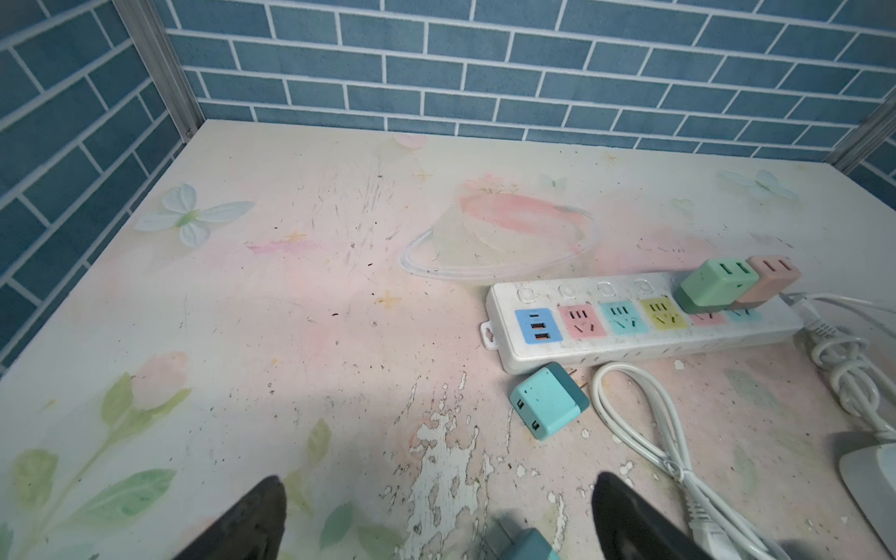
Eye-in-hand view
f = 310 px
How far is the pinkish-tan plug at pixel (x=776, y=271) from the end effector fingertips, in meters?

Around 0.36 m, I'd say.

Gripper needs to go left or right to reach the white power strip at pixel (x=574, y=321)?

Easy: right.

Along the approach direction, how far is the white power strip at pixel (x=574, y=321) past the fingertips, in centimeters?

About 18 cm along the axis.

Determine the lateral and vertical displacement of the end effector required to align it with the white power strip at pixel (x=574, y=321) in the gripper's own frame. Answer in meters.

Shift 0.12 m to the right and 0.05 m down.

